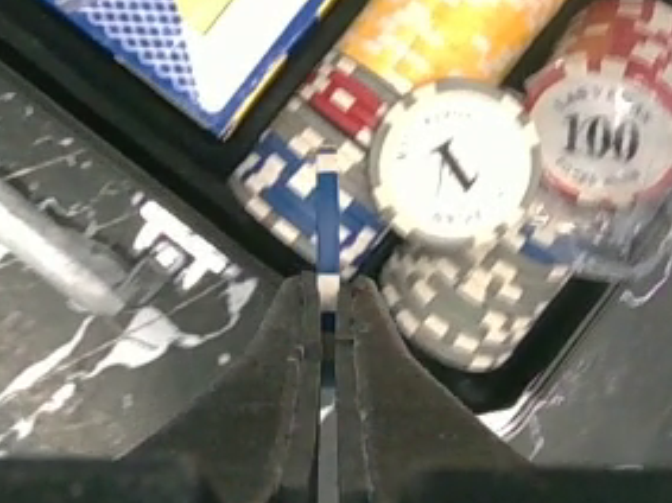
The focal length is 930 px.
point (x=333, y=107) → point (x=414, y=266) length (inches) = 1.7
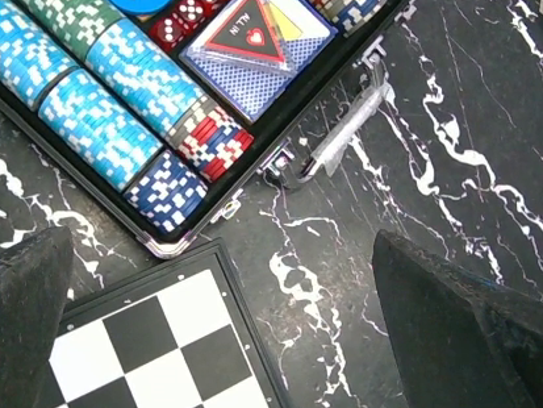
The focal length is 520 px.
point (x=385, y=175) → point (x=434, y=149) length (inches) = 1.9
